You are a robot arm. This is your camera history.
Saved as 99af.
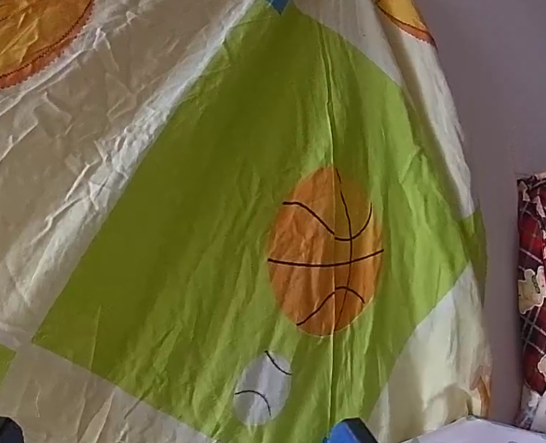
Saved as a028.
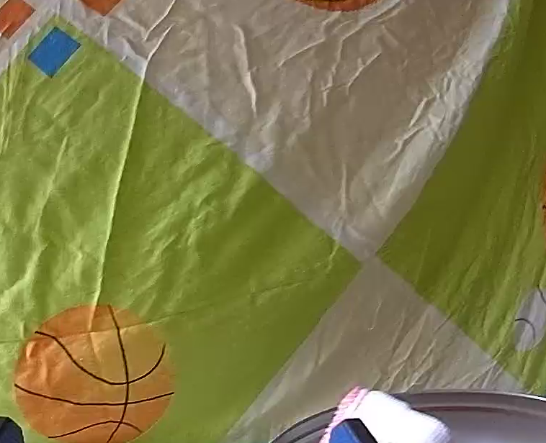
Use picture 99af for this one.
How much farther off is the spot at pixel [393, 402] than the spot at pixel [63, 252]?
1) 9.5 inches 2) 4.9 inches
2
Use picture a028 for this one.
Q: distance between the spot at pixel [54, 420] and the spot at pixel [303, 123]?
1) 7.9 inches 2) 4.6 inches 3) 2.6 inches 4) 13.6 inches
4
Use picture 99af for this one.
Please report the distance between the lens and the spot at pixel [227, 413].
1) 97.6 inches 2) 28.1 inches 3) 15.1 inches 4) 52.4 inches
3
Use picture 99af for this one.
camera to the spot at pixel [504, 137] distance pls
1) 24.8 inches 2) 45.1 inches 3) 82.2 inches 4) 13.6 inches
1
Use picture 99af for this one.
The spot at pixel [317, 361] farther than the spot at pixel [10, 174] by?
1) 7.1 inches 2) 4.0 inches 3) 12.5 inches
2
